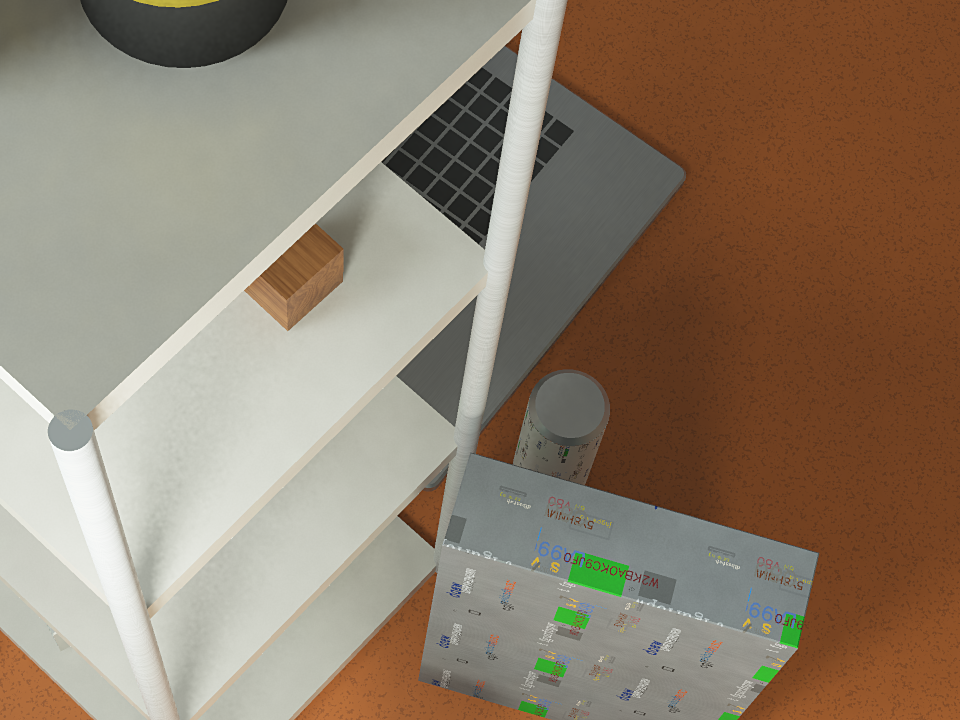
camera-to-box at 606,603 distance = 112 cm.
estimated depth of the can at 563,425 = 133 cm.
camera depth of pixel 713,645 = 114 cm.
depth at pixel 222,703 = 137 cm.
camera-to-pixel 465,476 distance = 112 cm.
